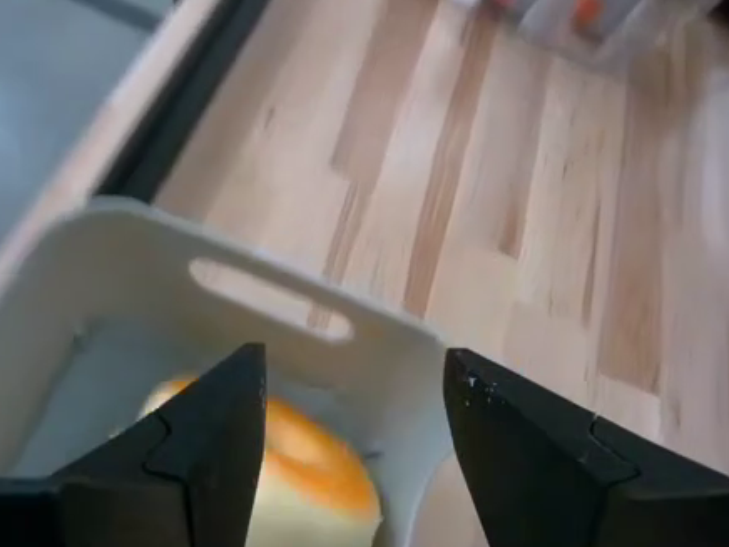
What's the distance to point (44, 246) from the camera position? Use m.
Around 0.16 m.
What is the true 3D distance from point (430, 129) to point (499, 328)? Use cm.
Around 13 cm.
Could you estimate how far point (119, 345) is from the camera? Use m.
Around 0.21 m.
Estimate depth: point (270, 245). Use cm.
Around 28 cm.
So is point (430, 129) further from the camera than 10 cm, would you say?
Yes.
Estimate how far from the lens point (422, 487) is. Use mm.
Around 174 mm.
